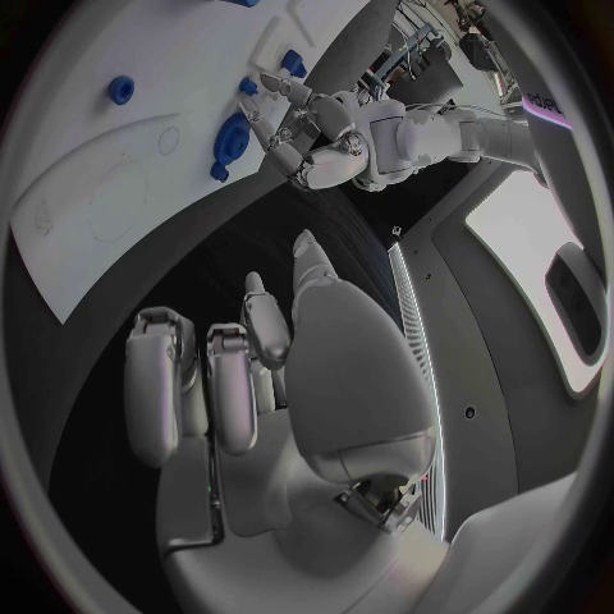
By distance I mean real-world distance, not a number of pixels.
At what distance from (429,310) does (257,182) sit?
224.4 cm

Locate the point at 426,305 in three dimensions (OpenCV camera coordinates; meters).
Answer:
(1.601, -0.012, 1.893)

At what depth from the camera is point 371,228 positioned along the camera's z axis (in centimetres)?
274.7

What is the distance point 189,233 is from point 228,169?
0.110m

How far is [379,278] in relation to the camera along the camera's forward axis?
200.7 centimetres

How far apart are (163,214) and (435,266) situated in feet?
9.038

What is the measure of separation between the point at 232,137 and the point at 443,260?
8.882 ft

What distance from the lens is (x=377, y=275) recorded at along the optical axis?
2.005m

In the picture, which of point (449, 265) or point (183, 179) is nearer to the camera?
point (183, 179)

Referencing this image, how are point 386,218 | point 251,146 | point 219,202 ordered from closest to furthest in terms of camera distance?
point 251,146, point 219,202, point 386,218

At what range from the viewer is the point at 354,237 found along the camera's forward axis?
1894 millimetres

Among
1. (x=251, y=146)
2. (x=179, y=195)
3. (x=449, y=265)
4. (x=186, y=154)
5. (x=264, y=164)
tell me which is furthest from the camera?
(x=449, y=265)

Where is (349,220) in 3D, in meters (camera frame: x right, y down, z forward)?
(0.589, -0.854, 2.005)

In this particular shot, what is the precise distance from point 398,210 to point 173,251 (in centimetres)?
323.9

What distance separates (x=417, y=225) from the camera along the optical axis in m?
2.581

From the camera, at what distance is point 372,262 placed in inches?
80.05

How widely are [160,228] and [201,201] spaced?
0.280 ft

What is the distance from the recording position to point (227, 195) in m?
0.302

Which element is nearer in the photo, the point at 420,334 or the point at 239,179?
the point at 239,179

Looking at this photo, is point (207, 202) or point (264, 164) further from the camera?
point (264, 164)

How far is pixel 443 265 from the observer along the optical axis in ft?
6.161

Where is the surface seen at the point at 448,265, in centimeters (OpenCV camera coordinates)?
(194.0, -43.5, 179.1)

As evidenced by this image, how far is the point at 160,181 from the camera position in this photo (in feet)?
0.392
